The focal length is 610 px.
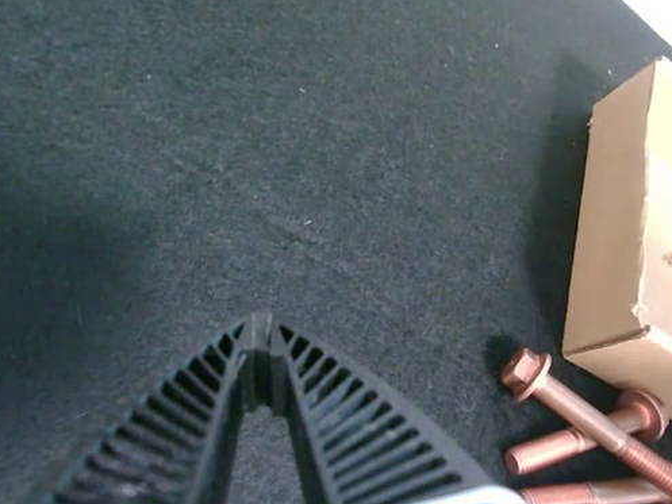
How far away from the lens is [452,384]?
210 millimetres

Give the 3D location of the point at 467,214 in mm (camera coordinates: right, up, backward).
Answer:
(53, 15, -246)

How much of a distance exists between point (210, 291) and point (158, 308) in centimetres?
1.7

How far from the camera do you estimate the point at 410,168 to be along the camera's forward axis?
24.4cm

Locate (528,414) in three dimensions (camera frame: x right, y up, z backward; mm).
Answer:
(69, -58, -218)

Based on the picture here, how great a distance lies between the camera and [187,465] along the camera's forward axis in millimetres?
88

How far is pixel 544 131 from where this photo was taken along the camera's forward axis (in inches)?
11.39

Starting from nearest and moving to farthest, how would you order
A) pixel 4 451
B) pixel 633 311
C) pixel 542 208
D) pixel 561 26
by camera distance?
pixel 4 451 → pixel 633 311 → pixel 542 208 → pixel 561 26

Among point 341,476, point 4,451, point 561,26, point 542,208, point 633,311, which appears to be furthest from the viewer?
point 561,26

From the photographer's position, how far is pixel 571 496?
0.659ft

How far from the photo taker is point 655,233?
0.291m

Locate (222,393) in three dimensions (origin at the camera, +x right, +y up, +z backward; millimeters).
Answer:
(-19, -24, -103)

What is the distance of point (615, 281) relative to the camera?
229 mm

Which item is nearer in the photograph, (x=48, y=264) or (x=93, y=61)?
(x=48, y=264)

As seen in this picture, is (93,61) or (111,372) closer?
(111,372)

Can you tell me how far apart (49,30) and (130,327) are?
0.341 ft

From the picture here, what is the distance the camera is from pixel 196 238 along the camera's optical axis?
19.2 centimetres

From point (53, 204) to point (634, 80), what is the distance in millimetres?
262

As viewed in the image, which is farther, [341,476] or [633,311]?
[633,311]

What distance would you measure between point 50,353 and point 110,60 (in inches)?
3.98

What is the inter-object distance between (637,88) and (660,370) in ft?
0.455

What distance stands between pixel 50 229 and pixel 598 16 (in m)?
0.322

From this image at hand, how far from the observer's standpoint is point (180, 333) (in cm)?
17.8
